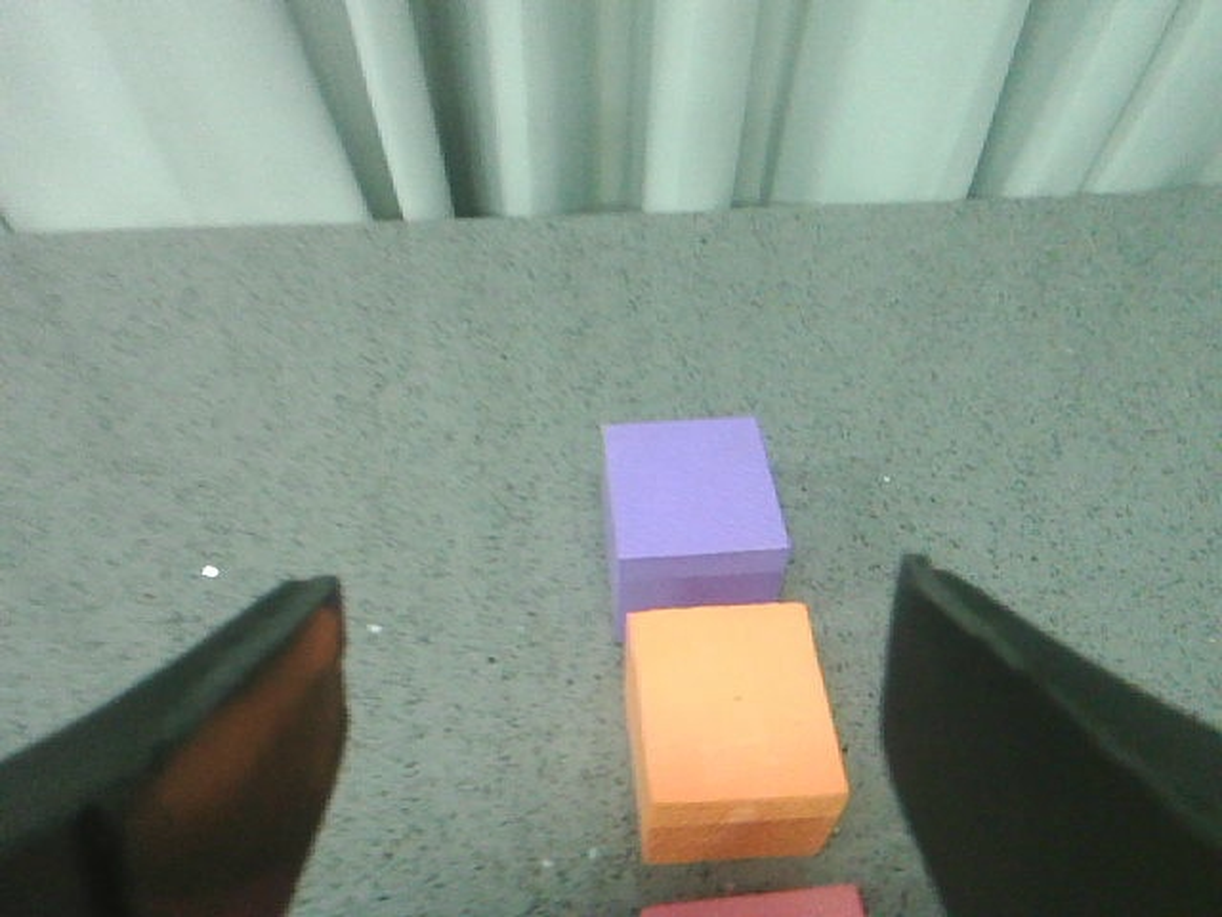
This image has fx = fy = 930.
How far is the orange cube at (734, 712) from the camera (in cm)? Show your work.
Actual size ≈ 7.9 cm
Endpoints: (726, 606), (745, 856)
Size in pixels = √((745 − 726)² + (856 − 606)²) = 251 px
Depth = focal length × actual size / size in pixels = 930 × 7.9 / 251 = 29.3 cm
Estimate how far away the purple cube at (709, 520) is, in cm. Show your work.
Actual size ≈ 6.2 cm
Endpoints: (609, 532), (781, 513)
Size in pixels = √((781 − 609)² + (532 − 513)²) = 173 px
Depth = focal length × actual size / size in pixels = 930 × 6.2 / 173 = 33.3 cm
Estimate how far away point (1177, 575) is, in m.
0.39
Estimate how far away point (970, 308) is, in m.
0.49
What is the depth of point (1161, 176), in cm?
56.3
